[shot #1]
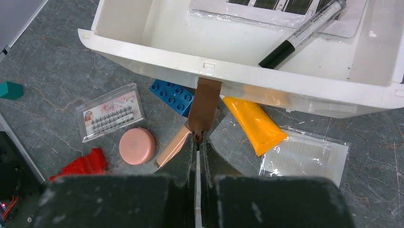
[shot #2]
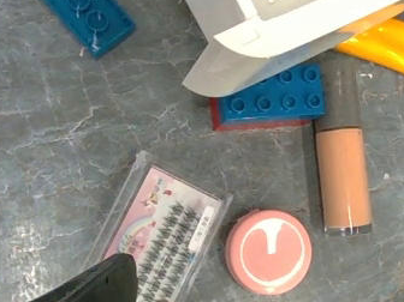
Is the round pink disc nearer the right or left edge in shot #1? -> left
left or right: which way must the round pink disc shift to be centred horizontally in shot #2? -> left
